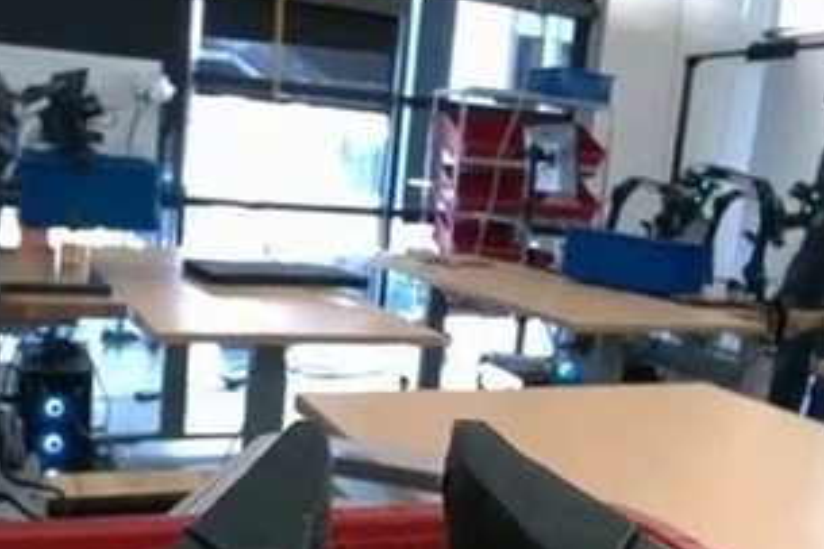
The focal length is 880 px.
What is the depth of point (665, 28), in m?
5.07
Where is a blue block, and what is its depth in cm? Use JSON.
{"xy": [633, 263], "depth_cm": 326.1}
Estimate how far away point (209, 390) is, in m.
3.67
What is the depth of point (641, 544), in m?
0.07
